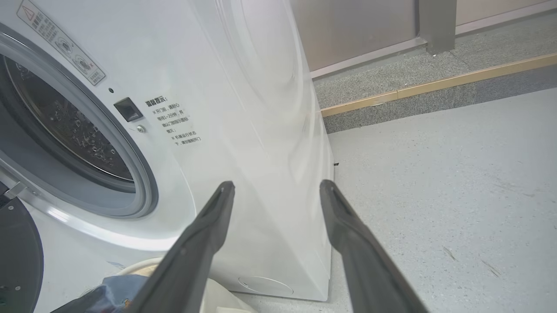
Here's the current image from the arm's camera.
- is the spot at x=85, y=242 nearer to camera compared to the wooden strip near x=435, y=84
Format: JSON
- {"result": true}
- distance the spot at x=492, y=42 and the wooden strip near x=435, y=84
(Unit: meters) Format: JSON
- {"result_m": 0.312}
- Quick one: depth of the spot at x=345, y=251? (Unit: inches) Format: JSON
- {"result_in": 3.0}
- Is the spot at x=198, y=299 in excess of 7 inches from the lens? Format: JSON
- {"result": false}
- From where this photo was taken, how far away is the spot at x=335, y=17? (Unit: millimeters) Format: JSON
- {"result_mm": 882}
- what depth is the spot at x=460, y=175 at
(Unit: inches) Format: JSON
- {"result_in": 21.2}
